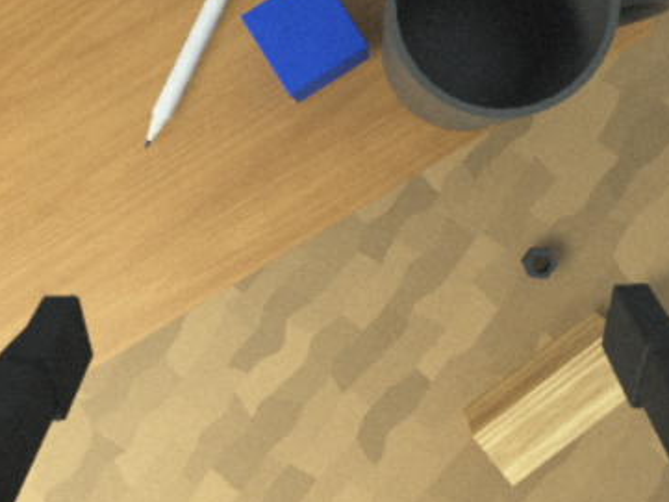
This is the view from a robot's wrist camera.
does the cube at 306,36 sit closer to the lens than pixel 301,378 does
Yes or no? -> yes
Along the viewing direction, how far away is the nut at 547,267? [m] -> ~0.311 m
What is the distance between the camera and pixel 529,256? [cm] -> ~30.8 cm
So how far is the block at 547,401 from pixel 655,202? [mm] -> ~101 mm
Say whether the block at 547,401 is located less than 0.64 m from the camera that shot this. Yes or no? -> yes
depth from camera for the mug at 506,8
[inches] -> ~11.7 in
